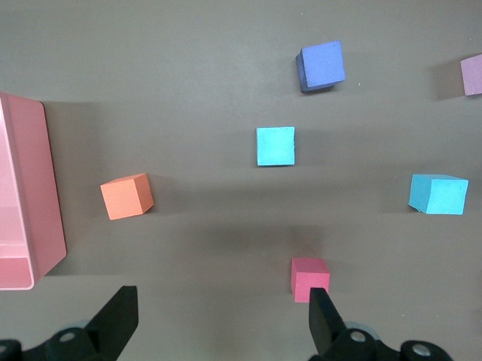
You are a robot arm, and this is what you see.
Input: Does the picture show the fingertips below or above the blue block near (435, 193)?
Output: below
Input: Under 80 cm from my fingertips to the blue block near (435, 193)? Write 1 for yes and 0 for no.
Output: 1
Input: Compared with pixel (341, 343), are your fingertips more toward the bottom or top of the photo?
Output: top
